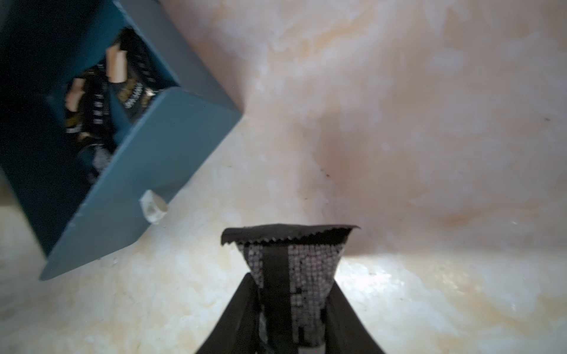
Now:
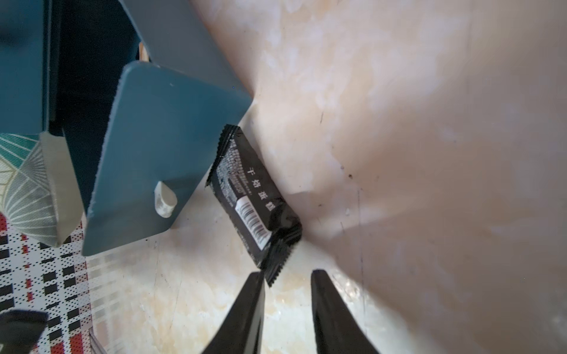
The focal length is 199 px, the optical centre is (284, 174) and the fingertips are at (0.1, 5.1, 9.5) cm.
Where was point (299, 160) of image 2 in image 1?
[287, 165]
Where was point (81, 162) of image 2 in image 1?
[18, 177]
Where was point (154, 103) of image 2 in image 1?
[173, 120]
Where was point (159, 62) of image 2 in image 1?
[187, 88]
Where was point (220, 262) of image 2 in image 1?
[207, 263]
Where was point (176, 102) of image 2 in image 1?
[188, 119]
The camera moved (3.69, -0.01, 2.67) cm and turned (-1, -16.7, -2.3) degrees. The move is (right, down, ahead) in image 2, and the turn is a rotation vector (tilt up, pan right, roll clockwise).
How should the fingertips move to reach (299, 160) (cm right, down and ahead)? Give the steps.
Same point in image 1: (287, 165)
Lens distortion: small
With the camera's turn undone = (287, 165) rotated by (1, 16.7, 2.3) degrees = (347, 162)
Shift in x = 347 - 299 = 48 px
Pixels from centre = 347 - 284 = 63 px
Depth = (focal length * move right - pixels from centre * move ahead) / shift = (199 * 3.69 - 63 * 2.67) / 48 = (734.31 - 168.21) / 48 = 566.1 / 48 = 11.8 cm
Right of the camera = (x - centre x) * depth / focal length = (299 - 284) * 11.8 / 199 = 0.9 cm
Down from the camera = (y - centre y) * depth / focal length = (160 - 174) * 11.8 / 199 = -0.8 cm
From the fingertips = (right, down, depth) - fingertips = (0.9, -0.8, 11.8) - (0.1, 5.1, 9.5) = (0.8, -5.9, 2.3) cm
If I closed now, would that point be between the fingertips? no
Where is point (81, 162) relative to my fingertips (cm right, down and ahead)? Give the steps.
Same point in image 1: (18, 177)
Lens distortion: small
With the camera's turn undone = (18, 177) rotated by (1, 16.7, 2.3) degrees = (137, 166)
Shift in x = 137 - 81 = 56 px
Pixels from centre = 137 - 284 = -147 px
Depth = (focal length * move right - pixels from centre * move ahead) / shift = (199 * 3.69 - (-147) * 2.67) / 56 = (734.31 - (-392.49)) / 56 = 1126.8 / 56 = 20.1 cm
Right of the camera: about -20.7 cm
Down from the camera: about -1.1 cm
From the fingertips = (right, down, depth) - fingertips = (-20.7, -1.1, 20.1) - (0.1, 5.1, 9.5) = (-20.8, -6.2, 10.6) cm
If I closed now, would that point be between the fingertips? no
